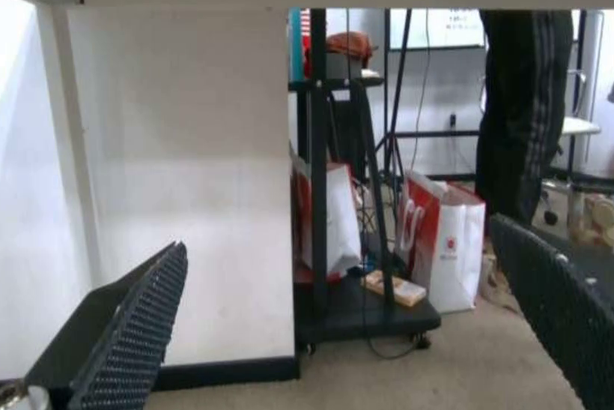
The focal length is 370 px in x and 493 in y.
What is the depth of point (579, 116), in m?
2.782
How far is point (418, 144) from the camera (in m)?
2.935
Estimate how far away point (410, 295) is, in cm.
108.1
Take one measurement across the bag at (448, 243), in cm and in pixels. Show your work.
True size ≈ 30.2 cm
Opposite edges: (396, 239), (482, 247)
Size in pixels = √((482 - 396)² + (247 - 239)²) = 86 px
